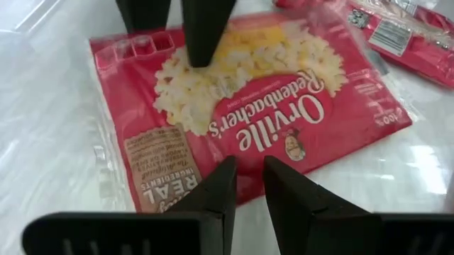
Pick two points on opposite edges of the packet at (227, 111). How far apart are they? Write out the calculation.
Actual span ≈ 14.0 cm
Edge pixels: (115, 129), (386, 87)
Apparent span = √((386 - 115)² + (129 - 87)²) = 274 px
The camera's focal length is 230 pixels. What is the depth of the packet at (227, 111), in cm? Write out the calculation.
Distance from the camera = focal length · actual span / apparent span = 230 · 14.0 / 274 = 11.8 cm
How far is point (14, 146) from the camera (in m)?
0.104
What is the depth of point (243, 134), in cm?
10.5
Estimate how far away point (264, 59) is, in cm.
11.8
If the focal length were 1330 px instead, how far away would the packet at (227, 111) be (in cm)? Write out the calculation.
Distance from the camera = focal length · actual span / apparent span = 1330 · 14.0 / 274 = 68.0 cm
